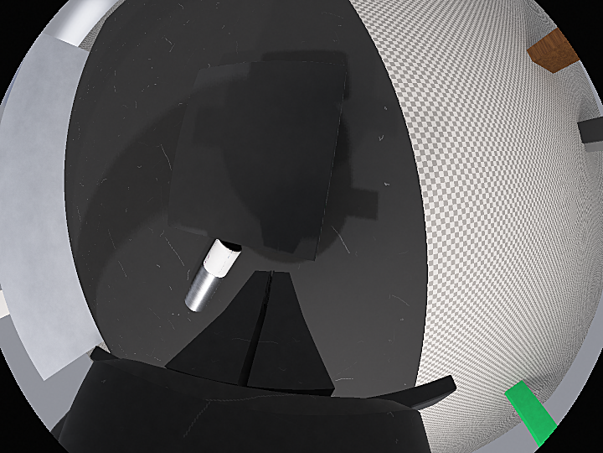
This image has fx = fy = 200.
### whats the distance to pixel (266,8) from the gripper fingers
The fingertips are 0.225 m from pixel (266,8).

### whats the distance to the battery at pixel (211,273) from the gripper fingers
The fingertips are 0.057 m from the battery at pixel (211,273).

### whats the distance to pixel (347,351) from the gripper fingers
The fingertips are 0.101 m from pixel (347,351).

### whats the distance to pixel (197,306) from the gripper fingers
The fingertips are 0.085 m from pixel (197,306).

